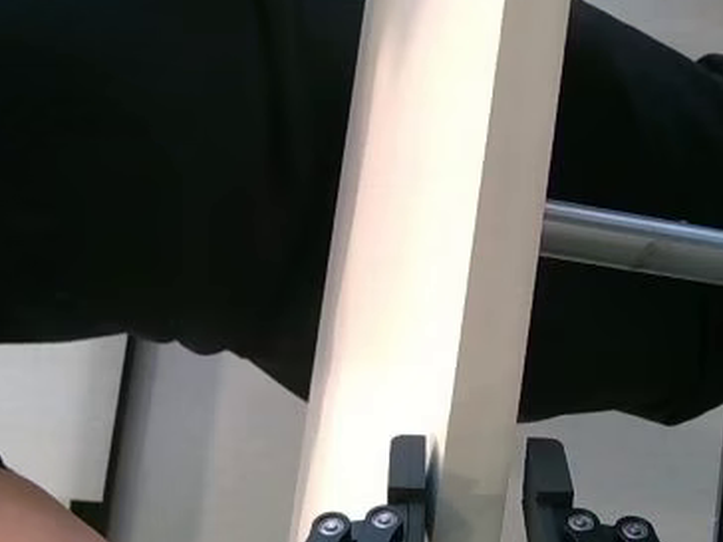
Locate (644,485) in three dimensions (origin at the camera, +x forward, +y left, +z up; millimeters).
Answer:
(1245, -465, -352)

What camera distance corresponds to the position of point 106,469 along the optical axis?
1110mm

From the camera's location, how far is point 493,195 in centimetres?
17.3

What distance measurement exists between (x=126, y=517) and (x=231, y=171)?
790 millimetres

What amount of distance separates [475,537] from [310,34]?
1.334 ft

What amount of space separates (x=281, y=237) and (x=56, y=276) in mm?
138

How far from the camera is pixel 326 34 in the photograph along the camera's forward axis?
0.517m

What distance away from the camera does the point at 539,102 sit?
0.174 meters

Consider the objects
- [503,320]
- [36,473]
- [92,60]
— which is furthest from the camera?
[36,473]

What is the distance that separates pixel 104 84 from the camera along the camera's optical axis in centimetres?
45.6

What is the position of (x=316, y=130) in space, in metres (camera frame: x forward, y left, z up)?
(0.513, 0.028, 0.092)

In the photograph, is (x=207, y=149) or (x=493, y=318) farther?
(x=207, y=149)

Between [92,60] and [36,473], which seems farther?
[36,473]

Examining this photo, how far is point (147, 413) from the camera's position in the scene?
1.135 m

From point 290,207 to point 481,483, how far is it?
0.363 m

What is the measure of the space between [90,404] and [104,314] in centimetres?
64.0

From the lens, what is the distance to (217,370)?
3.785ft

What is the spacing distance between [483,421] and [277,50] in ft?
1.252

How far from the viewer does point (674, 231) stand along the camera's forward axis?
376mm

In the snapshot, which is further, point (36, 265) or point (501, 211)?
point (36, 265)

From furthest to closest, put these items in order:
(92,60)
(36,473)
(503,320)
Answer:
1. (36,473)
2. (92,60)
3. (503,320)

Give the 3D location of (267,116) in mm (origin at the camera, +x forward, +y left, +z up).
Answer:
(499, 59, 98)

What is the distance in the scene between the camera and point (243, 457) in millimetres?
1154
